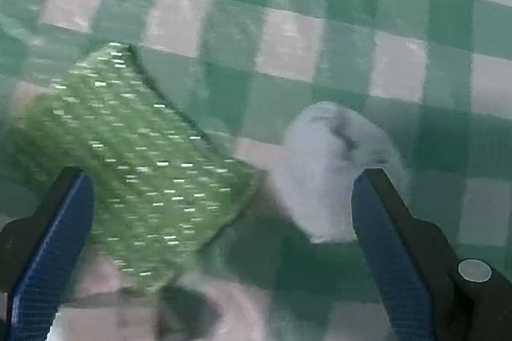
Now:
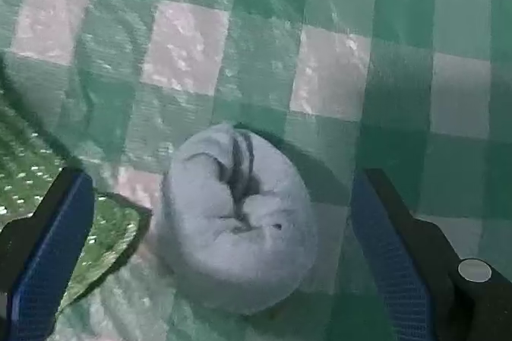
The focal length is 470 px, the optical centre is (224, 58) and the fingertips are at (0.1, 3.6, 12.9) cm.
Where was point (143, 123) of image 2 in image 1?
[257, 103]
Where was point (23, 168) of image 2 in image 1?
[164, 137]
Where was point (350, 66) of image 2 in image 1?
[412, 62]
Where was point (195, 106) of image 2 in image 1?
[298, 91]
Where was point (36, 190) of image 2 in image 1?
[178, 155]
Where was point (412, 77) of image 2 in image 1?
[456, 73]
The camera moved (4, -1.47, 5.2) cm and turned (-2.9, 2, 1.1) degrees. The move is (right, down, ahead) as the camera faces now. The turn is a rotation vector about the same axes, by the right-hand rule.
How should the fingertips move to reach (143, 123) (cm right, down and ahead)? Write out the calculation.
Same point in image 1: (257, 103)
Lens distortion: small
Corrected for the turn = (257, 103) rotated by (2.9, -2, -1.1) degrees = (241, 79)
Parallax in x = 241 − 143 = 98 px
Pixels from centre = 241 − 224 = 17 px
Depth = (focal length × move right − pixels from centre × move ahead) ÷ parallax = (470 × 4 − 17 × 5.2) ÷ 98 = (1880 − 88.4) ÷ 98 = 1791.6 ÷ 98 = 18.3 cm
Right of the camera = (x − centre x) × depth ÷ focal length = (143 − 224) × 18.3 ÷ 470 = -3.2 cm
Down from the camera = (y − centre y) × depth ÷ focal length = (123 − 58) × 18.3 ÷ 470 = 2.5 cm
Offset = (right, down, depth) − fingertips = (-3.2, 2.5, 18.3) − (0.1, 3.6, 12.9) = (-3.3, -1.1, 5.4) cm
If I closed now, would that point be between the fingertips? no
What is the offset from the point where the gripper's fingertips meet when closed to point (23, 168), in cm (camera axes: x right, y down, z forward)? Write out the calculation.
Same point in image 1: (164, 137)
Lens distortion: too large to triangulate
Depth ≈ 16.0 cm
Right of the camera ≈ -7.4 cm
Down from the camera ≈ 4.1 cm
Offset = (right, down, depth) − fingertips = (-7.4, 4.1, 16.0) − (0.1, 3.6, 12.9) = (-7.5, 0.5, 3.1) cm
If I closed now, would that point be between the fingertips? no
